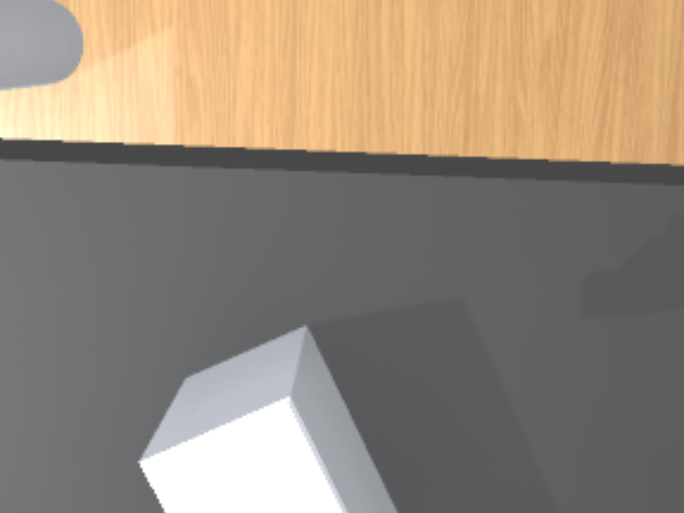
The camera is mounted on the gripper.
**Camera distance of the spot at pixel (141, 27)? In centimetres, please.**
109.5 centimeters.

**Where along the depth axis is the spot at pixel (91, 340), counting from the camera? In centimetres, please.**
25.0 centimeters.

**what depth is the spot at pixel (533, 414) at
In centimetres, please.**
25.1 centimeters.

